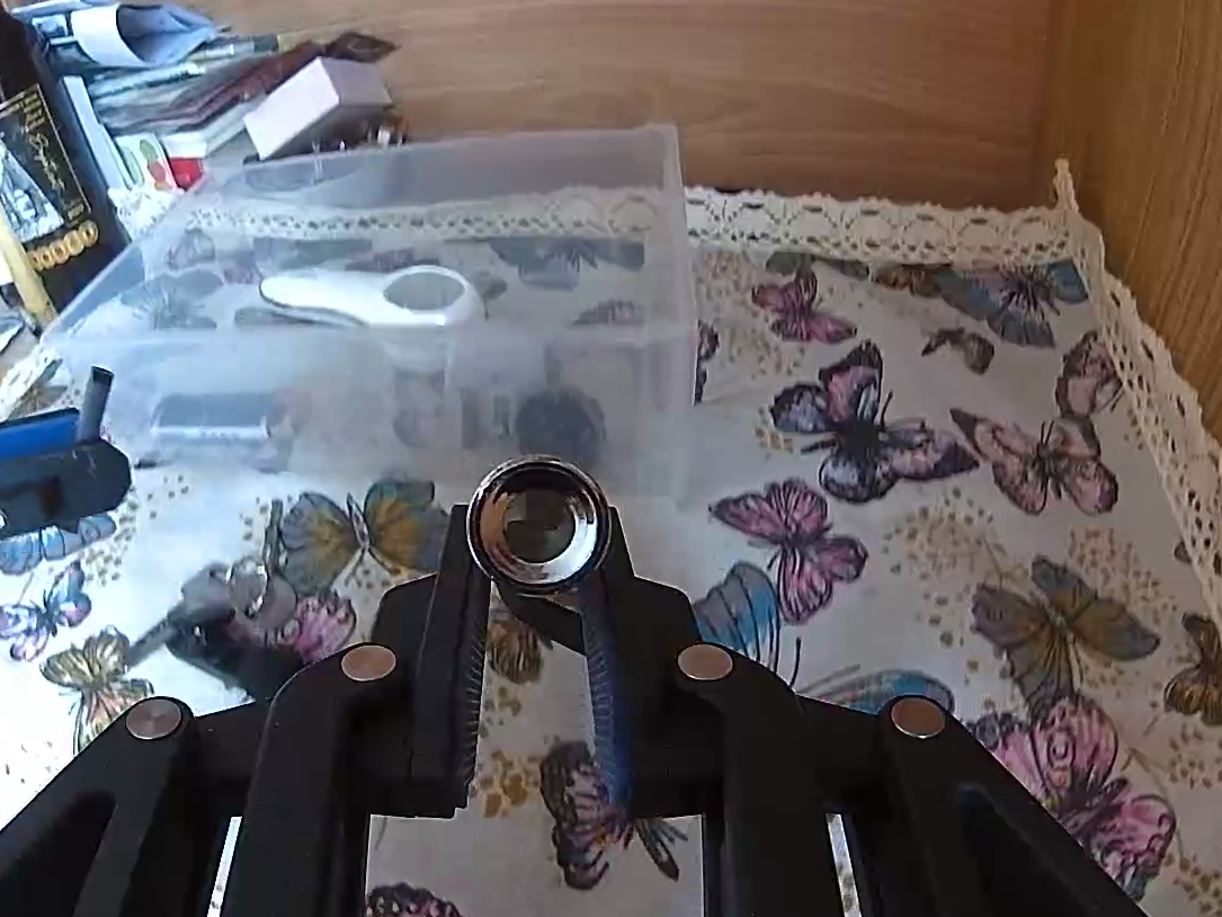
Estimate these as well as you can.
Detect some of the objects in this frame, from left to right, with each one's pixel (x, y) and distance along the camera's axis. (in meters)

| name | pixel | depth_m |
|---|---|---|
| small white box | [318, 96] | 0.389 |
| white plastic tool | [434, 296] | 0.286 |
| clear plastic box | [445, 312] | 0.276 |

